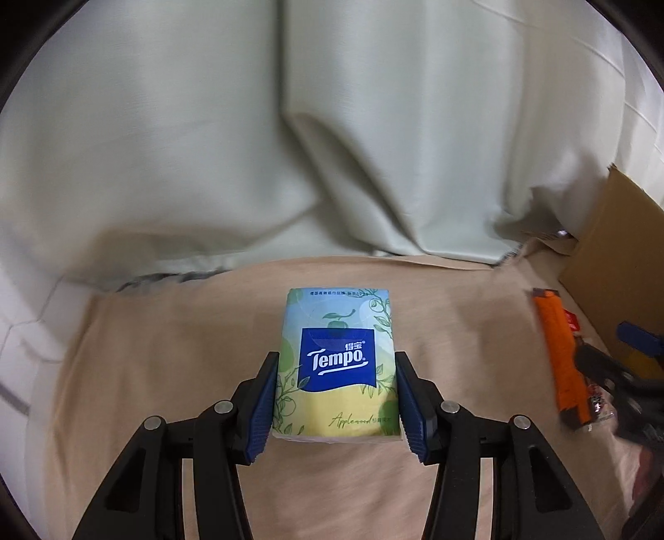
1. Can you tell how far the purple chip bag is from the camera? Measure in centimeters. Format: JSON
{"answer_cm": null}
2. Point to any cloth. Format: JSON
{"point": [166, 353]}
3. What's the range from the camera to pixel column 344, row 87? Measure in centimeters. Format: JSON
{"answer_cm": 13.2}
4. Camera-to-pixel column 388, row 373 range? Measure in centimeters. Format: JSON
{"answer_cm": 10.0}
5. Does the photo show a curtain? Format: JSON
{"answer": true}
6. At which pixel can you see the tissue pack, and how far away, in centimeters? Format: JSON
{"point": [337, 366], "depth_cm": 10.1}
